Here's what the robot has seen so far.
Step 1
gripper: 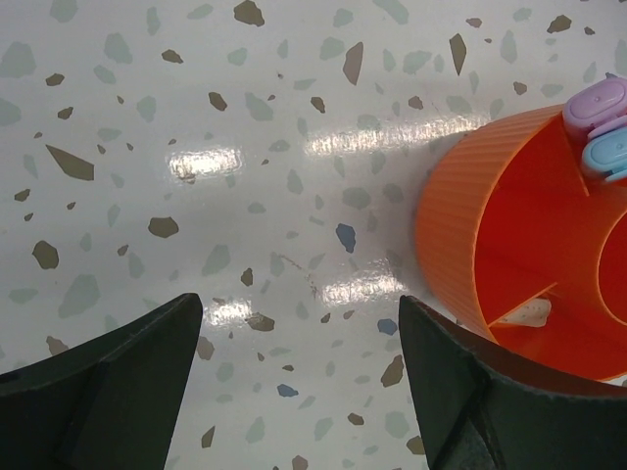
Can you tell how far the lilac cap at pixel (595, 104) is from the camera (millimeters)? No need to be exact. 149 millimetres
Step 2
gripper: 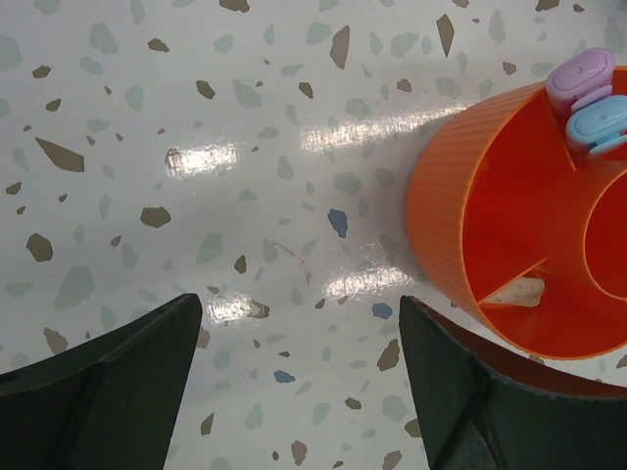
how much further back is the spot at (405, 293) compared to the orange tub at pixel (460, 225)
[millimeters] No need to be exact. 107 millimetres
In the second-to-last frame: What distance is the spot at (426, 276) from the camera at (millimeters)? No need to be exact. 248 millimetres
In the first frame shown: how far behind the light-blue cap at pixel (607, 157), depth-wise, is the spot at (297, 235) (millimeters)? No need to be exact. 111 millimetres
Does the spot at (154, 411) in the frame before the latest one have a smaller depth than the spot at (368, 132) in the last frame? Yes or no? yes
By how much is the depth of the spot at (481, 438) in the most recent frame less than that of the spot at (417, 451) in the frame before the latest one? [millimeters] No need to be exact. 219 millimetres
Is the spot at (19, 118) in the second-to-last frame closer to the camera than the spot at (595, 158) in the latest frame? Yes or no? no
